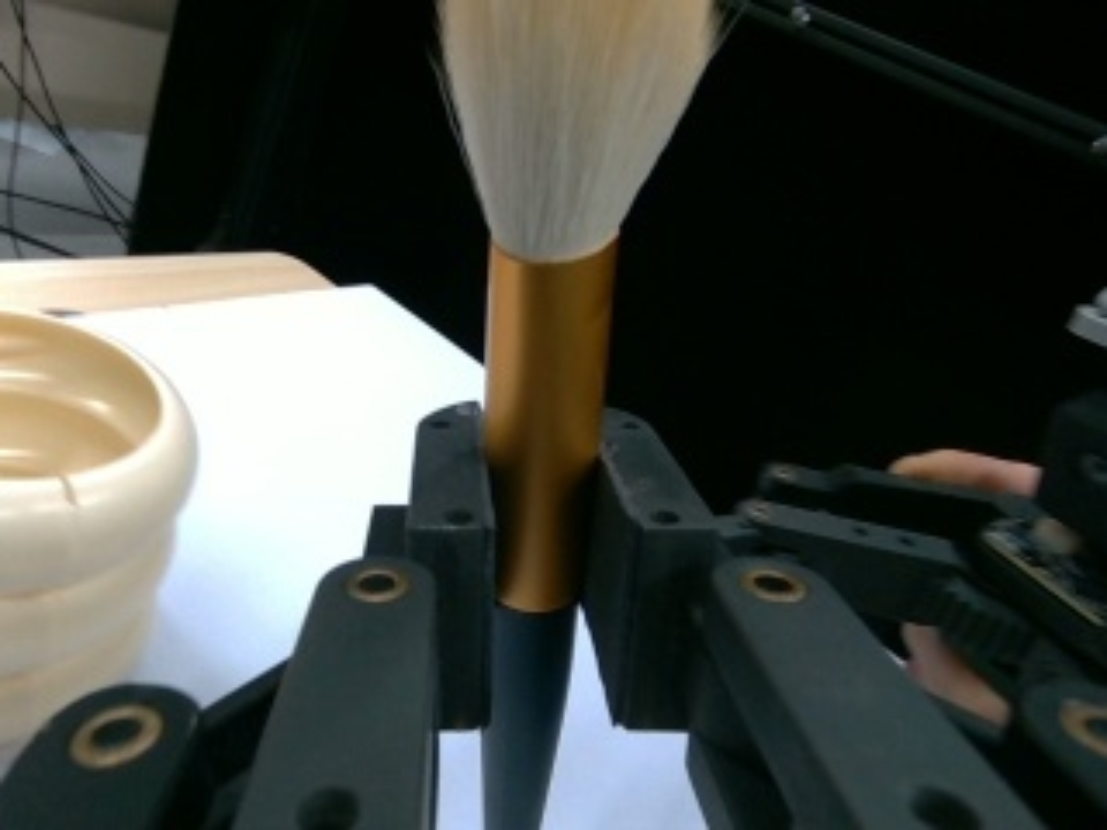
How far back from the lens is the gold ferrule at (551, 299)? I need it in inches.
About 3.2 in
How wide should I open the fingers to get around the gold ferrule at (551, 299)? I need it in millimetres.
About 14 mm
